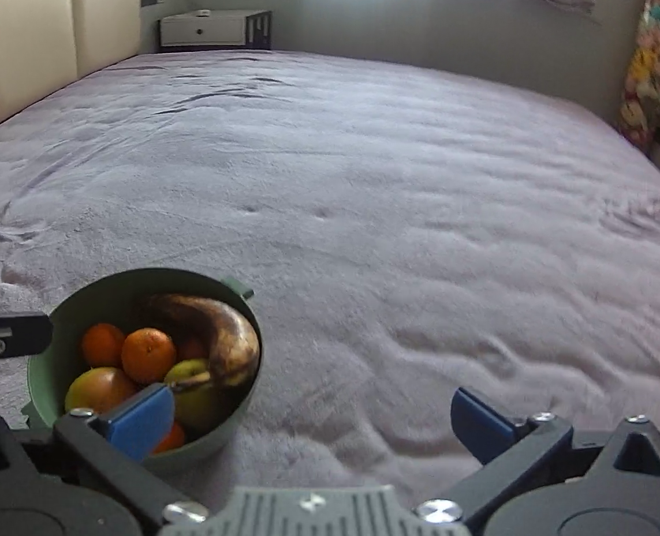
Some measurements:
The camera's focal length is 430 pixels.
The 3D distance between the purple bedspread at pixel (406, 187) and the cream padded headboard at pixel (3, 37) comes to 47 inches.
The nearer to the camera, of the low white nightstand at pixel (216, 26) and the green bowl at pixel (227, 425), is the green bowl.
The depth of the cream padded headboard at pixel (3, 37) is 34 inches.
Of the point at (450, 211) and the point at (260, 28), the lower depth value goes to the point at (450, 211).
